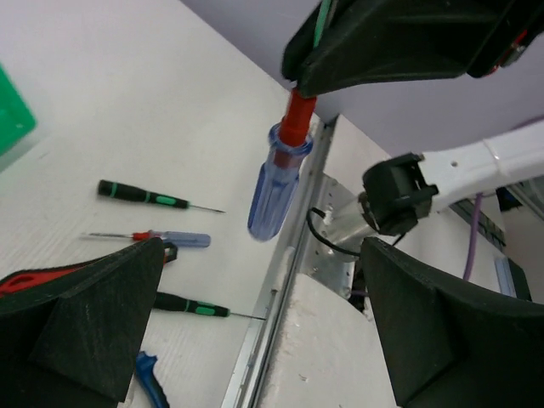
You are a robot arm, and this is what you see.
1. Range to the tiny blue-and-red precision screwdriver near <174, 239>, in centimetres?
35.3 cm or so.
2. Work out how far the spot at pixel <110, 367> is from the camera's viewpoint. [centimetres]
Around 10.4 cm.
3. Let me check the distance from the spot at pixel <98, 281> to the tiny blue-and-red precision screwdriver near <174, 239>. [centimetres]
Looks like 26.3 cm.
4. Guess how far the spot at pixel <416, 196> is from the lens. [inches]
Somewhere near 14.8 in.
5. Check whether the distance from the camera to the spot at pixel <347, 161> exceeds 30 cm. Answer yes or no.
yes
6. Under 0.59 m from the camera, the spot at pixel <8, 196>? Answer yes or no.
yes
